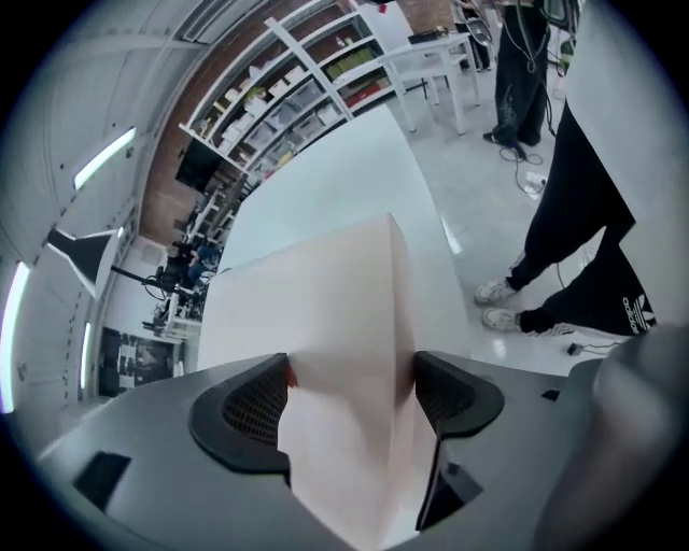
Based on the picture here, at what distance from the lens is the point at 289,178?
39.1 cm

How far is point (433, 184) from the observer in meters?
1.115

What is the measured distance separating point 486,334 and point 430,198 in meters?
1.010

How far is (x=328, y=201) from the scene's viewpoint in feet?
0.883

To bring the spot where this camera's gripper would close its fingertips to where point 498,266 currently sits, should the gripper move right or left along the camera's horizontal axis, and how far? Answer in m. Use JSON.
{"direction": "right", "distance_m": 0.901}

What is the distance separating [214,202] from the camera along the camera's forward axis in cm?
308.6

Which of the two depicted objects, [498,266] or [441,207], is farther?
[441,207]

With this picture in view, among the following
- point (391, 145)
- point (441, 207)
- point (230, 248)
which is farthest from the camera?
point (441, 207)

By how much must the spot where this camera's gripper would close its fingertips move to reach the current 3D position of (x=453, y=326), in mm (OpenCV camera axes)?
(89, -6, 22)

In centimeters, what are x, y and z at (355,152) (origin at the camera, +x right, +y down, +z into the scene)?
(1.4, -24.6, 28.0)

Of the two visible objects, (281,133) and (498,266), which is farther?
(281,133)

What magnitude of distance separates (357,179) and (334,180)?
0.055 metres

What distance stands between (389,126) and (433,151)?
141.8 cm

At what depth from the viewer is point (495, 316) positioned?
2.380ft

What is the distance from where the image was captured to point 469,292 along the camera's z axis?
2.803 feet

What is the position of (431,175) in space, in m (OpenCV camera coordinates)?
(0.678, -0.821, 1.138)

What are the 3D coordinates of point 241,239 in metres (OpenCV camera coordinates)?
(-0.326, -0.110, 0.439)

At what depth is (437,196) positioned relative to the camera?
1.080 m

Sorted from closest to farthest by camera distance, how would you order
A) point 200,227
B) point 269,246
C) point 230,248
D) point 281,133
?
1. point 269,246
2. point 230,248
3. point 281,133
4. point 200,227

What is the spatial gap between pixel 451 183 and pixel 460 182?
0.067 metres

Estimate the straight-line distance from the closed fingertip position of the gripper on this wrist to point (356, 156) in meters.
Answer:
0.327

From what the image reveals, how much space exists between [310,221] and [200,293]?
123.48 inches

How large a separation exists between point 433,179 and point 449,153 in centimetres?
34.5

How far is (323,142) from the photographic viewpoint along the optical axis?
364mm

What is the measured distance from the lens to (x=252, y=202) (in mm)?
490

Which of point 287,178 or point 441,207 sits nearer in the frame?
point 287,178
